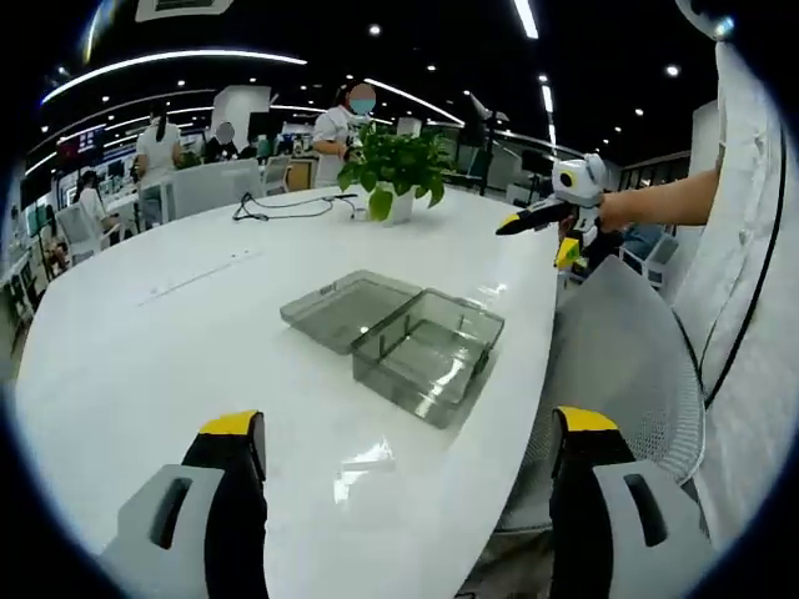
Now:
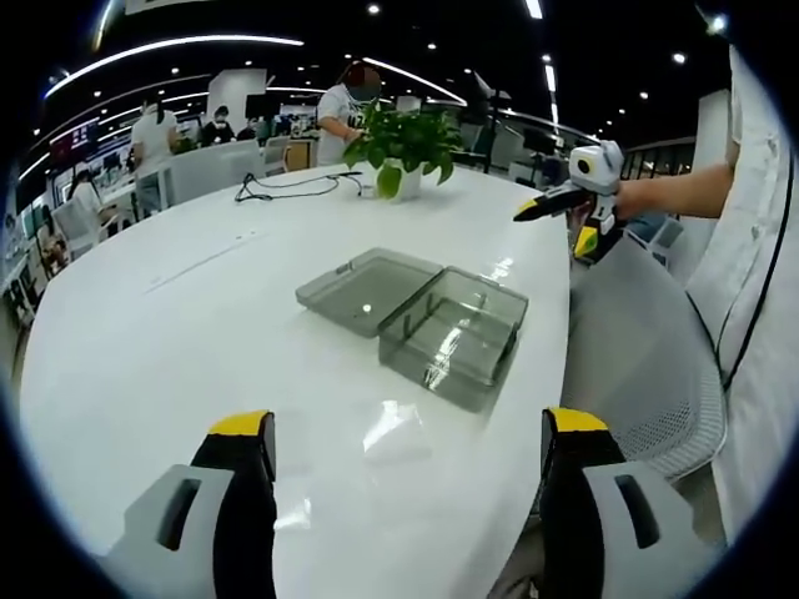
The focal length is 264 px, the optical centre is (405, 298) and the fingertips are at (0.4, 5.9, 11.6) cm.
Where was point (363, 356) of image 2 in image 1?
[339, 373]
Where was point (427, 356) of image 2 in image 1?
[400, 374]
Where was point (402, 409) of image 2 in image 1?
[374, 425]
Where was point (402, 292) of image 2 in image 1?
[380, 313]
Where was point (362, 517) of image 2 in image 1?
[338, 528]
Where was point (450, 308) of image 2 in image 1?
[428, 329]
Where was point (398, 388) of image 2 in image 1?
[371, 405]
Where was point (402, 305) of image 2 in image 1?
[377, 324]
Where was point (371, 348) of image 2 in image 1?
[346, 366]
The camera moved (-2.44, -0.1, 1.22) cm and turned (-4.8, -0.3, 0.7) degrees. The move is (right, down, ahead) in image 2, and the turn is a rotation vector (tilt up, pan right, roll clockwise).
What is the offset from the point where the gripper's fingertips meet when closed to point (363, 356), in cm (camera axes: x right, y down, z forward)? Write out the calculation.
In image 1: (339, 373)
Lens distortion: too large to triangulate
Depth by eye ≈ 26.2 cm
Right of the camera = (x - centre x) * depth / focal length = (363 - 405) * 26.2 / 264 = -4.2 cm
Down from the camera = (y - centre y) * depth / focal length = (356 - 298) * 26.2 / 264 = 5.8 cm
Offset = (right, down, depth) - fingertips = (-4.2, 5.8, 26.2) - (0.4, 5.9, 11.6) = (-4.6, -0.1, 14.6) cm
Between the fingers? no
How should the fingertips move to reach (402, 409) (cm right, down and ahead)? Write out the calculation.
In image 1: (374, 425)
Lens distortion: too large to triangulate
Depth by eye ≈ 21.7 cm
Right of the camera ≈ -0.2 cm
Down from the camera ≈ 9.8 cm
Offset = (right, down, depth) - fingertips = (-0.2, 9.8, 21.7) - (0.4, 5.9, 11.6) = (-0.6, 3.9, 10.1) cm
Between the fingers? no
